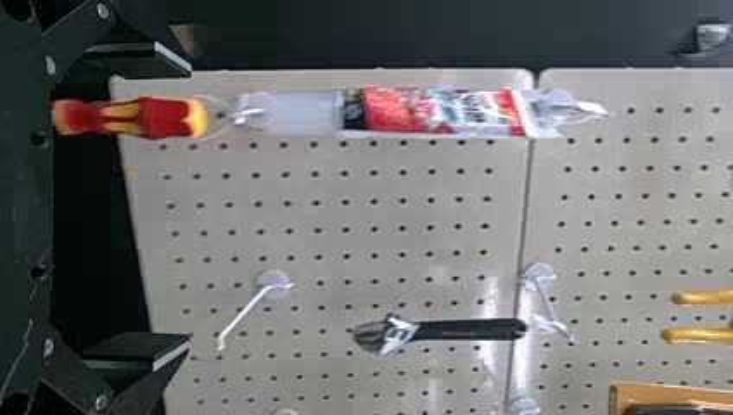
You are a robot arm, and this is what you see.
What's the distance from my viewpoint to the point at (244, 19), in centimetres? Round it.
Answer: I'd estimate 37 cm.
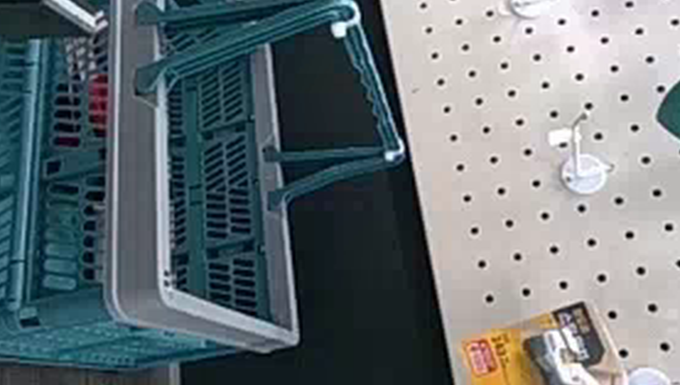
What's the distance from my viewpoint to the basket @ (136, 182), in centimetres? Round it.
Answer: I'd estimate 28 cm.
